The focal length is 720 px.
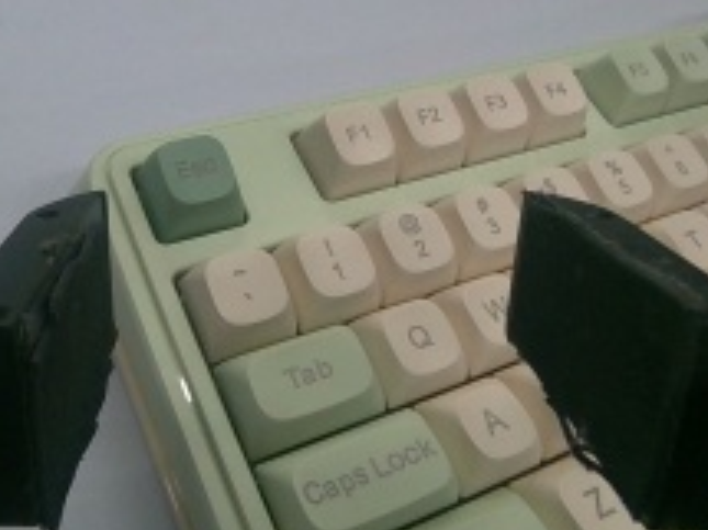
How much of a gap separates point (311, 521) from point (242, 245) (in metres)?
0.055

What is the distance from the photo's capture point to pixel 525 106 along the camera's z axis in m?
0.175

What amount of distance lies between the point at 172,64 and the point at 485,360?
5.12 inches

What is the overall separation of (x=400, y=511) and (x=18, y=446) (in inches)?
2.75

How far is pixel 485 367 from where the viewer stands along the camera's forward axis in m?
0.144

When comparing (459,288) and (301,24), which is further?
(301,24)

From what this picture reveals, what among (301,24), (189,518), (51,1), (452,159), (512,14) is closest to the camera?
(189,518)

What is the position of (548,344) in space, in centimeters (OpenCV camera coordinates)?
(2.4, 1.0, 9.8)

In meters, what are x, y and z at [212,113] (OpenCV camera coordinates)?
(-0.041, -0.044, 0.202)

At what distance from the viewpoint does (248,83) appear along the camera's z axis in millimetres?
212

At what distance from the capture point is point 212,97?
205 mm

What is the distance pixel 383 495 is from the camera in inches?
4.71

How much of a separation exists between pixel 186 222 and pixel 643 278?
85 millimetres

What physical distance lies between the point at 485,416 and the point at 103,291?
0.245 feet

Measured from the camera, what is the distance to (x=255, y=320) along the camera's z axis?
5.00 inches

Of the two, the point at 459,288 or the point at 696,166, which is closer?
the point at 459,288

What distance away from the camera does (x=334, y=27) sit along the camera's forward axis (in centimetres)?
23.8

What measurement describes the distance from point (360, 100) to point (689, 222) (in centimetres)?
8.0

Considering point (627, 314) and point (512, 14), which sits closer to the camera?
point (627, 314)

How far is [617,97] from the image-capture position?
193mm

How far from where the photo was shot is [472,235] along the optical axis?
0.152 metres

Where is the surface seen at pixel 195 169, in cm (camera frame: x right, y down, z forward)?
(-3.1, -1.9, 13.7)

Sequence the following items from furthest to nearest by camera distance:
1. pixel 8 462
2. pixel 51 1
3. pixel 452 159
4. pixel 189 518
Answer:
pixel 51 1, pixel 452 159, pixel 189 518, pixel 8 462
